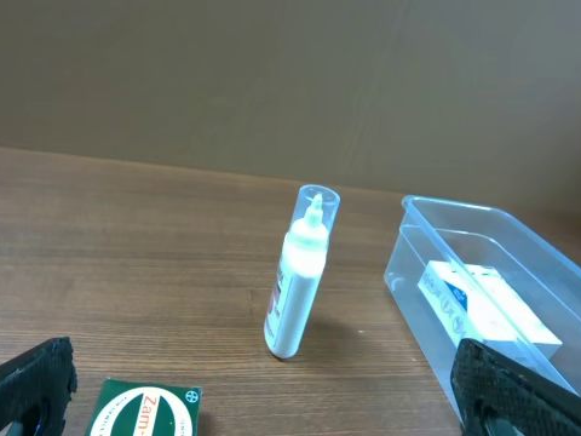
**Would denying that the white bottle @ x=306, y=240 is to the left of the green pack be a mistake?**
No

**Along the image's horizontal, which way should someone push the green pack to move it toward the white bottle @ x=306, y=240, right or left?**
Right

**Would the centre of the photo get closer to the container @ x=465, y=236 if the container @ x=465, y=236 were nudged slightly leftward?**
Yes

